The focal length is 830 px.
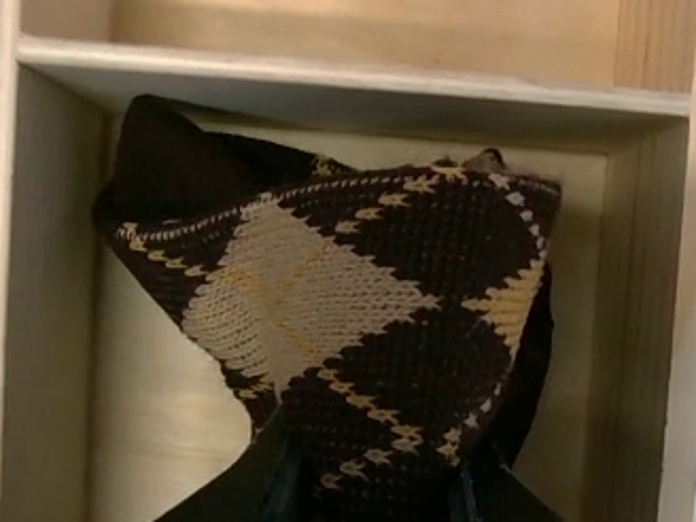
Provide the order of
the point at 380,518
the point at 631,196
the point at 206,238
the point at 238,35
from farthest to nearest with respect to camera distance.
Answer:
the point at 238,35
the point at 631,196
the point at 206,238
the point at 380,518

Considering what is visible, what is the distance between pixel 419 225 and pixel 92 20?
90mm

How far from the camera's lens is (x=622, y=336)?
6.23 inches

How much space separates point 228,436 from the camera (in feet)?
0.58

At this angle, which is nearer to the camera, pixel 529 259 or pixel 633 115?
pixel 529 259

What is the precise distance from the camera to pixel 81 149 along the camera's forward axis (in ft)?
0.54

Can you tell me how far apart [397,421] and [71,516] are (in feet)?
0.30

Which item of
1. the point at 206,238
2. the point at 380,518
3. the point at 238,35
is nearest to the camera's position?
the point at 380,518

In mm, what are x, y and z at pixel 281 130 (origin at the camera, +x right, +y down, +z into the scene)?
(-13, -27, 176)

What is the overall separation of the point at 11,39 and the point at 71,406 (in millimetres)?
70

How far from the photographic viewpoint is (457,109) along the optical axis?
0.14 meters

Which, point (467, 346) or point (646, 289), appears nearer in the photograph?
point (467, 346)

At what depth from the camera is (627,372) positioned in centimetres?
15.4

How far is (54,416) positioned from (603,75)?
0.13 metres

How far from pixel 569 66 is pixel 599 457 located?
83 mm

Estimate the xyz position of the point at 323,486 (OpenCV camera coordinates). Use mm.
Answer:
(-3, 28, 101)

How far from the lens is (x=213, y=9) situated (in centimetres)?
18.1

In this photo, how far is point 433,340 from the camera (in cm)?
10.9

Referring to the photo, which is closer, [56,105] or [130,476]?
[56,105]

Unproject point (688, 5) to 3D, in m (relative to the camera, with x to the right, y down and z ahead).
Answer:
(0.057, -0.043, 0.137)

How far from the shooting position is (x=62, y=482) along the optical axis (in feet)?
0.53

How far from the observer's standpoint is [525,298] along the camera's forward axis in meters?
0.11

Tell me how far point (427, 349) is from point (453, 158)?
0.08m
